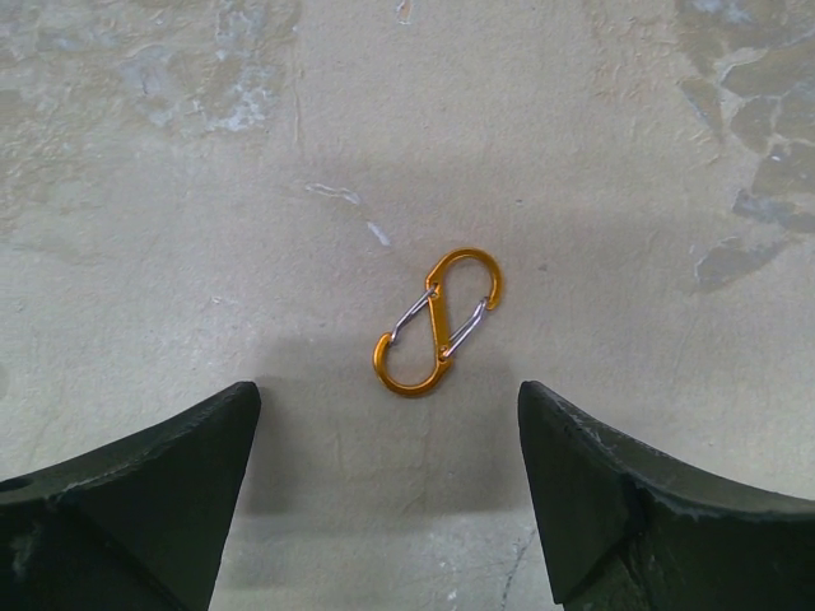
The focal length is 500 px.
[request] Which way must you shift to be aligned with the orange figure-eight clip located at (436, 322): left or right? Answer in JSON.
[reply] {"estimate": "right"}
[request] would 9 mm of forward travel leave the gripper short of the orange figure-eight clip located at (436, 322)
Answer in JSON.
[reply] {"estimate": true}
